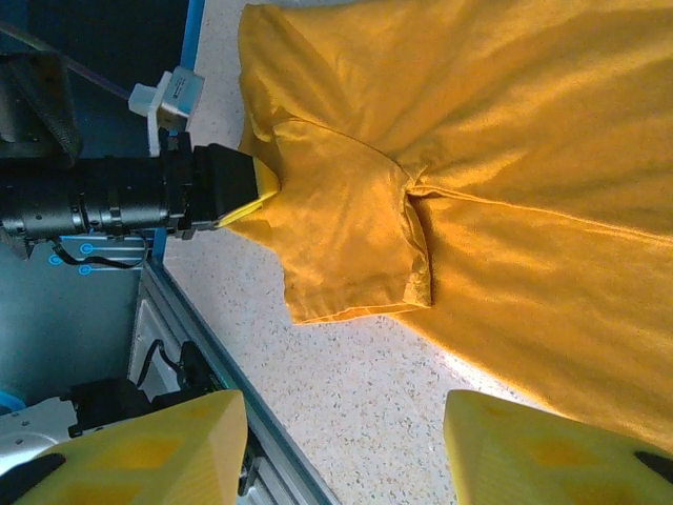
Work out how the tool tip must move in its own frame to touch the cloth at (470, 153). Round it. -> 7 centimetres right, 2 centimetres up, 16 centimetres forward
